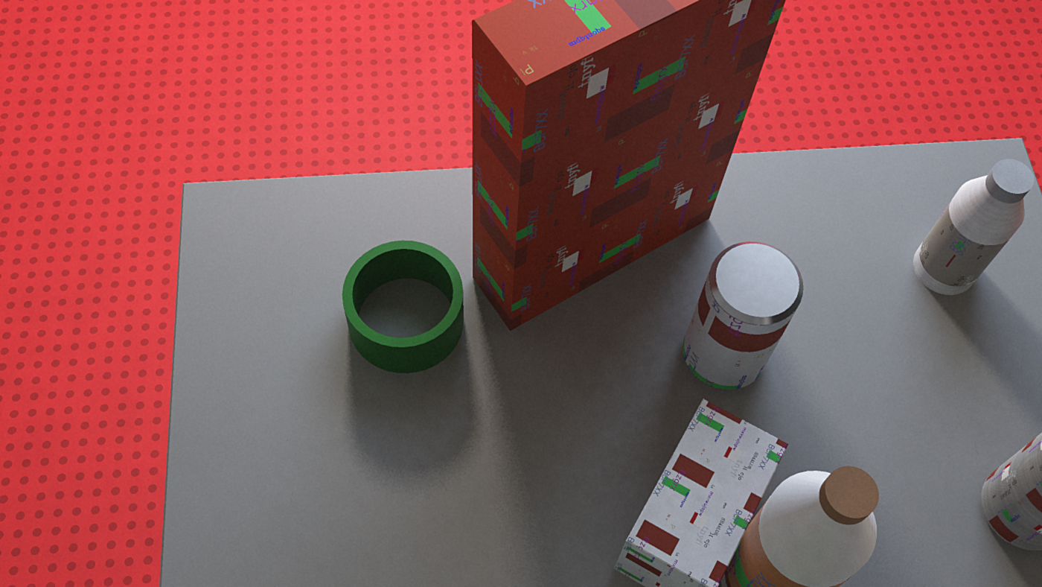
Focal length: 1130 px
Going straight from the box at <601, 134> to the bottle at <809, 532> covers 27.3 centimeters.
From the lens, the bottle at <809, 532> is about 65.6 centimeters away.
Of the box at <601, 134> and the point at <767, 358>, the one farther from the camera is the point at <767, 358>.
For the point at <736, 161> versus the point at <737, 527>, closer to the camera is the point at <737, 527>.
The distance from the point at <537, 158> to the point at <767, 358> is 26.5 centimeters.
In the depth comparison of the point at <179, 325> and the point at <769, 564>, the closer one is the point at <769, 564>.
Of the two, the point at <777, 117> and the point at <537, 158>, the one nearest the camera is the point at <537, 158>.
